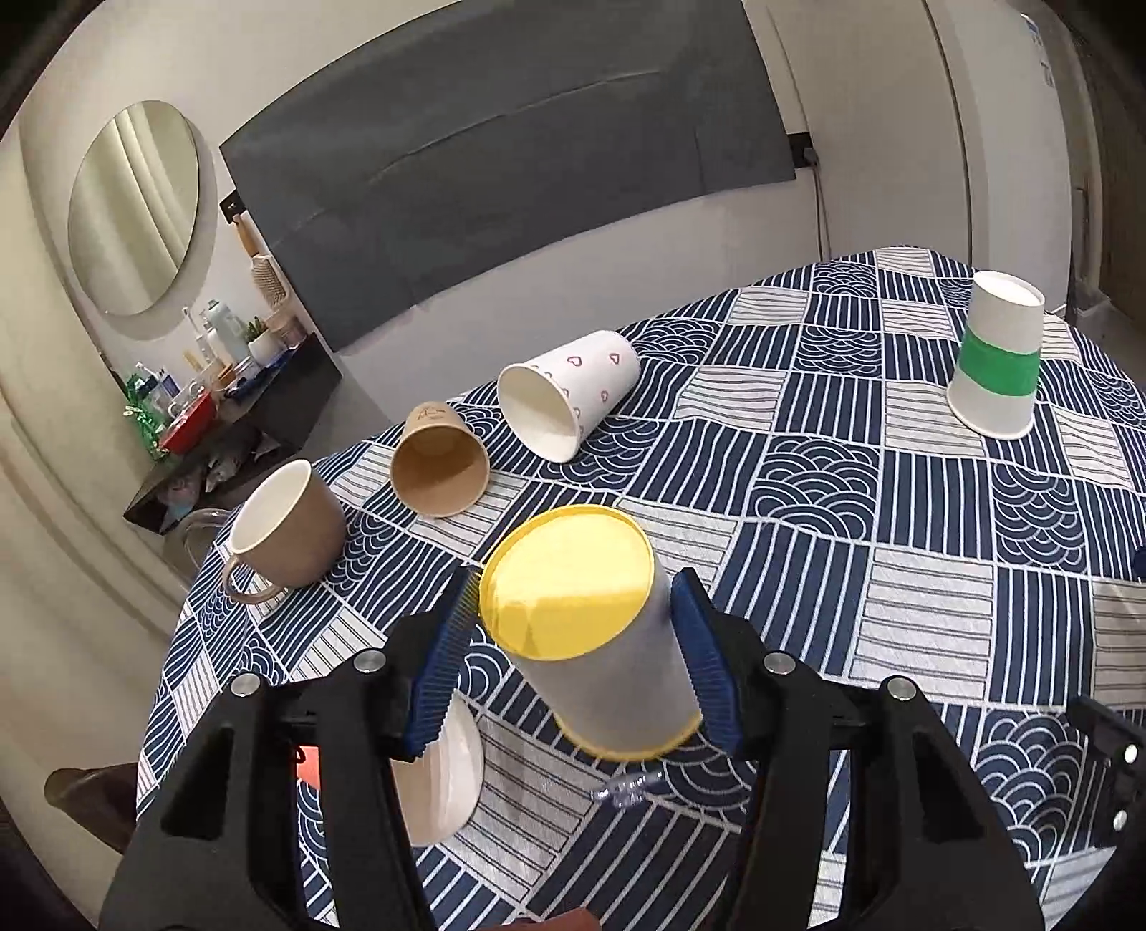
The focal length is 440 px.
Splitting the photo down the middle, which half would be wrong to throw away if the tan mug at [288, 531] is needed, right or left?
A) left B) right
A)

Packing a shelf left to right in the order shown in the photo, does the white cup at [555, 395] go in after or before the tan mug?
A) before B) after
B)

